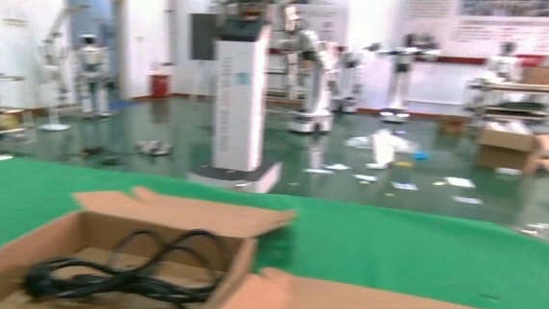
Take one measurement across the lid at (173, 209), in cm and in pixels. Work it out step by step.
True size ≈ 30.7 cm
Edge pixels: (75, 194), (280, 227)
Size in the image = √((280 - 75)² + (227 - 194)²) = 208 px
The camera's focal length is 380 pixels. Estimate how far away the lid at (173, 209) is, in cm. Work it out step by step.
Depth = focal length × true size / size in the image = 380 × 30.7 / 208 = 56.1 cm
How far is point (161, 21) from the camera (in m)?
6.712
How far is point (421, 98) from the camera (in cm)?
619.3
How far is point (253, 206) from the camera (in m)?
0.697
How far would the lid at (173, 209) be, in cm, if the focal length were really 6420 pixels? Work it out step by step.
Depth = focal length × true size / size in the image = 6420 × 30.7 / 208 = 947.6 cm
